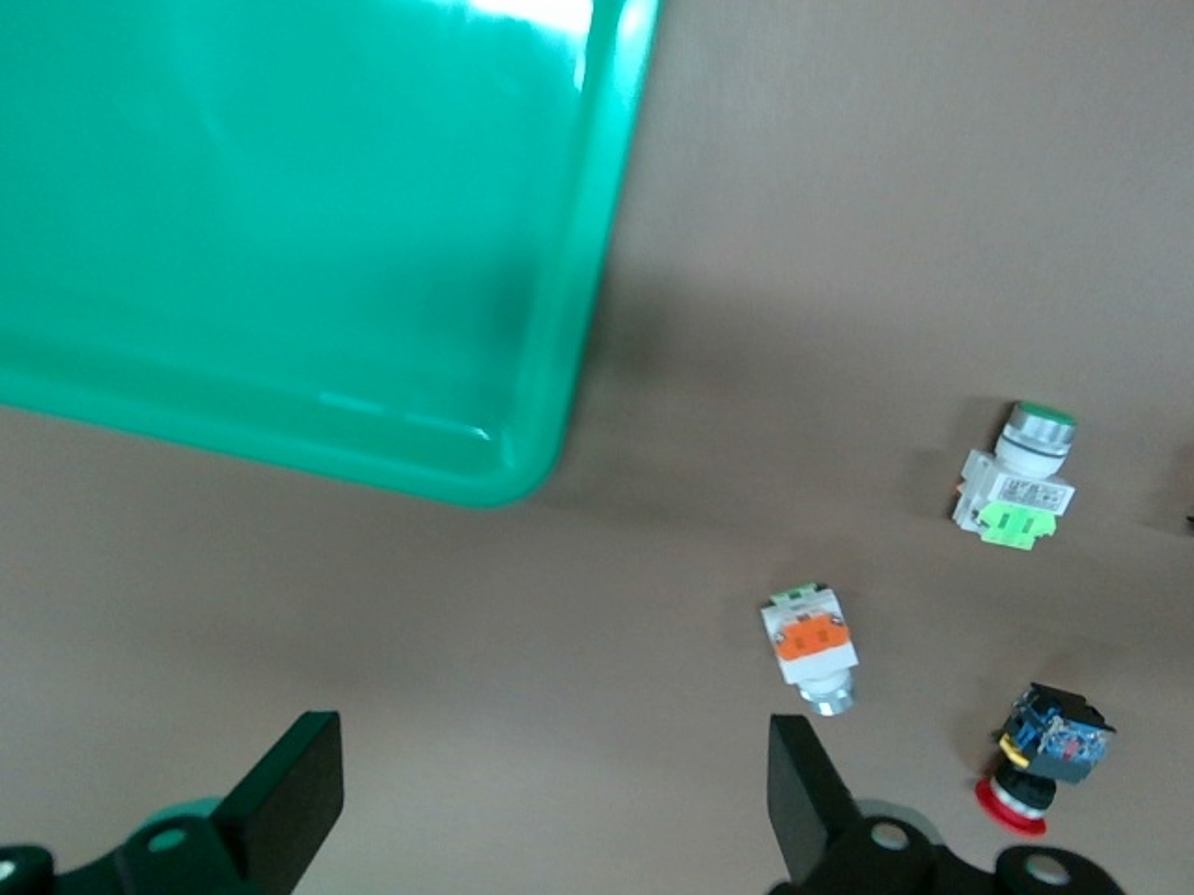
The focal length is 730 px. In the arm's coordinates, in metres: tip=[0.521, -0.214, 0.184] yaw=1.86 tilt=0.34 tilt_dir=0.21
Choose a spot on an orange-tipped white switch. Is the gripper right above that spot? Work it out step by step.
Orange-tipped white switch: pixel (812, 646)
Spot straight below the gripper: (591, 420)
Offset right in the image ≈ 0.107 m
Offset up in the image ≈ -0.107 m
Image right, in the arm's axes = (cos(yaw), sin(yaw)) = (cos(1.86), sin(1.86)) = (-0.285, 0.958)
Image up, in the arm's axes = (-sin(yaw), cos(yaw)) = (-0.958, -0.285)
Move = offset right · image right + offset up · image up = 0.107 · (-0.285, 0.958) + (-0.107) · (-0.958, -0.285) = (0.072, 0.133) m
Goal = tip + move = (0.521, -0.214) + (0.072, 0.133) = (0.593, -0.081) m
Length of the move = √(0.072² + 0.133²) = 0.151 m
Lined up (within 0.02 m)? 0.151 ≥ 0.02, so no
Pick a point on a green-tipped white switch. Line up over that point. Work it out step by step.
Green-tipped white switch: pixel (1017, 489)
Spot straight below the gripper: (591, 420)
Offset right in the image ≈ 0.189 m
Offset up in the image ≈ -0.024 m
Image right, in the arm's axes = (cos(yaw), sin(yaw)) = (cos(1.86), sin(1.86)) = (-0.285, 0.958)
Image up, in the arm's axes = (-sin(yaw), cos(yaw)) = (-0.958, -0.285)
Move = offset right · image right + offset up · image up = 0.189 · (-0.285, 0.958) + (-0.024) · (-0.958, -0.285) = (-0.031, 0.188) m
Goal = tip + move = (0.521, -0.214) + (-0.031, 0.188) = (0.490, -0.026) m
Length of the move = √((-0.031)² + 0.188²) = 0.191 m
Already lined up (within 0.02 m)? 0.191 ≥ 0.02, so no
